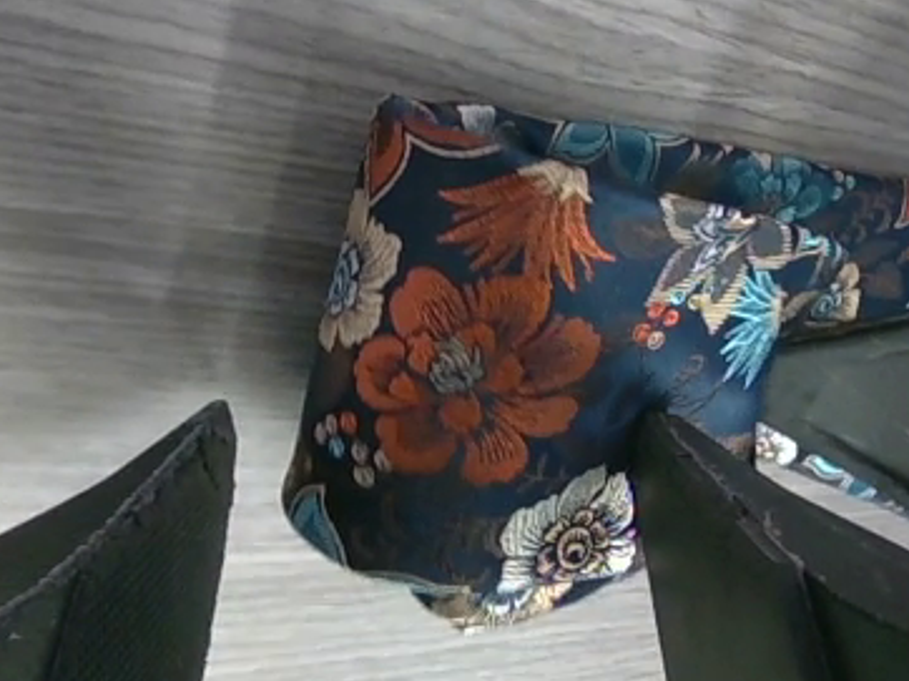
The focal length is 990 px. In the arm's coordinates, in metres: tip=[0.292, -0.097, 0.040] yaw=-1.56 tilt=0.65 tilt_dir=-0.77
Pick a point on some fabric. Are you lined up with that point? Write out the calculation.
Fabric: at (546, 282)
Going straight down, the gripper lands at: (444, 427)
Offset right in the image ≈ 0.009 m
Offset up in the image ≈ 0.027 m
Image right, in the arm's axes = (cos(yaw), sin(yaw)) = (cos(-1.56), sin(-1.56)) = (0.011, -1.000)
Image up, in the arm's axes = (-sin(yaw), cos(yaw)) = (1.000, 0.011)
Move = offset right * image right + offset up * image up = 0.009 * (0.011, -1.000) + 0.027 * (1.000, 0.011) = (0.027, -0.009) m
Target = tip + move = (0.292, -0.097) + (0.027, -0.009) = (0.319, -0.106) m
Length of the move = sqrt(0.027^2 + (-0.009)^2) = 0.028 m
Lined up (within 0.02 m)? 0.028 >= 0.02, so no
